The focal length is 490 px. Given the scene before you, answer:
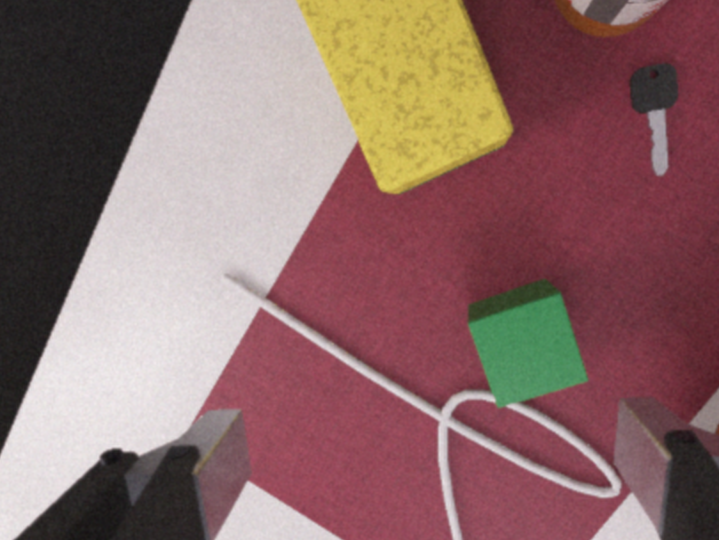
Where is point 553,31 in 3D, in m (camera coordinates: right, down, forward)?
(0.088, -0.106, 0.211)

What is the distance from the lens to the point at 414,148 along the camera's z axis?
7.55 inches

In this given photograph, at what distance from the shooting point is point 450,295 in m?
0.24

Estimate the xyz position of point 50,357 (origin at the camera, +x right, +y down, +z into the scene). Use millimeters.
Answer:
(-164, 49, 290)

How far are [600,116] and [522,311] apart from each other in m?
0.10

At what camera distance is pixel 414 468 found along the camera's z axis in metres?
0.25

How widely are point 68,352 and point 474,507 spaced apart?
23.5cm

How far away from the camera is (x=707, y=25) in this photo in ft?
0.64

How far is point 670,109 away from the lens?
20.3 centimetres

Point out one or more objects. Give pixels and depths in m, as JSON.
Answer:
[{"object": "cube", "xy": [526, 343], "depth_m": 0.192}, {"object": "sponge", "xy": [402, 54], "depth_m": 0.188}, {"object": "key", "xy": [654, 107], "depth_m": 0.202}]

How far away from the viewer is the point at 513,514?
0.797ft

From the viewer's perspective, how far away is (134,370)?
281mm

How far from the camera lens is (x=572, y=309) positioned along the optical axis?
8.79 inches
